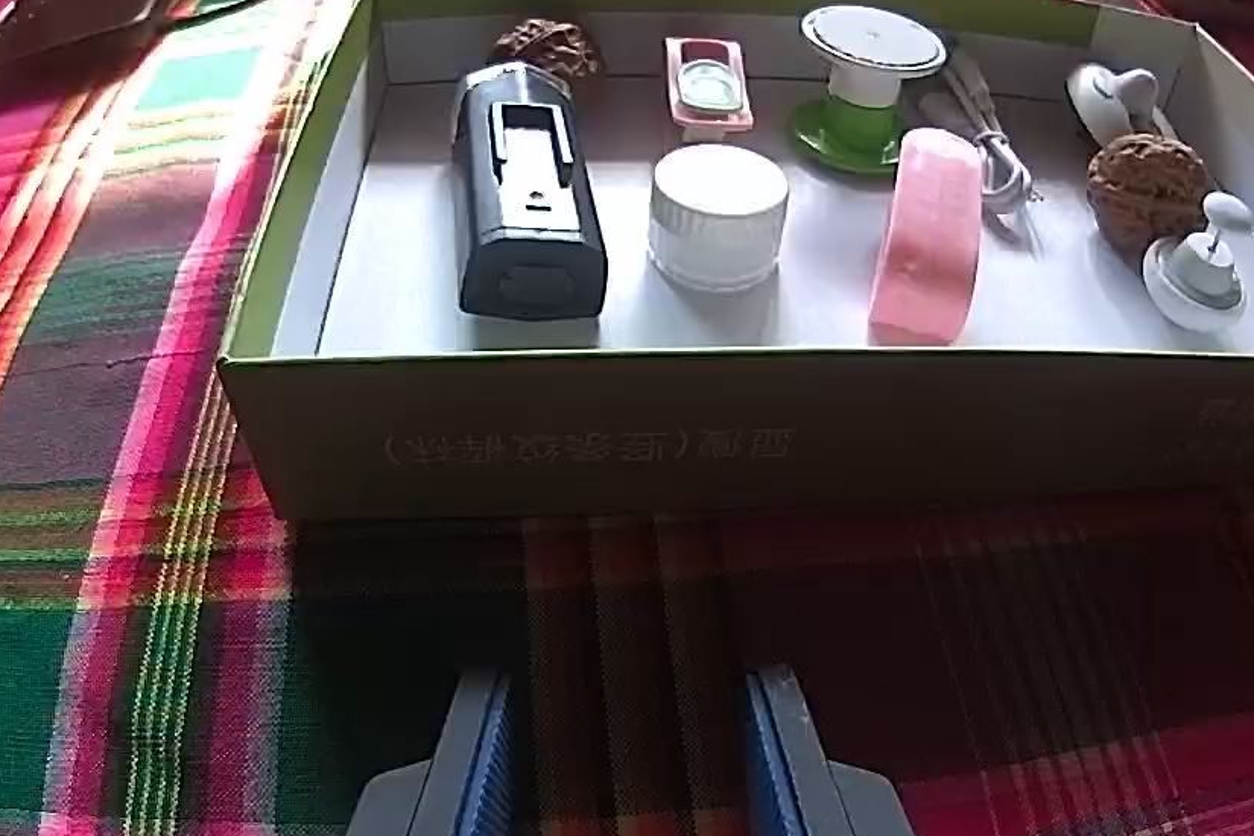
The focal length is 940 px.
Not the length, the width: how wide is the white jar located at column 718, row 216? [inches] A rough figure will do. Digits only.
1
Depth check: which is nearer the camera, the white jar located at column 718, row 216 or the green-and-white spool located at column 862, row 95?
white jar
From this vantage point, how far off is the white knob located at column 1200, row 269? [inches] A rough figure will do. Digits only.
7
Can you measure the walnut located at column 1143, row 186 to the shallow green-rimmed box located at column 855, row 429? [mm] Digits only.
116
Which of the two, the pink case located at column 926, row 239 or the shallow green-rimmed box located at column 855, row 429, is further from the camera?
pink case
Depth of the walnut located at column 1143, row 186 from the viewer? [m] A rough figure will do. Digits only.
0.19
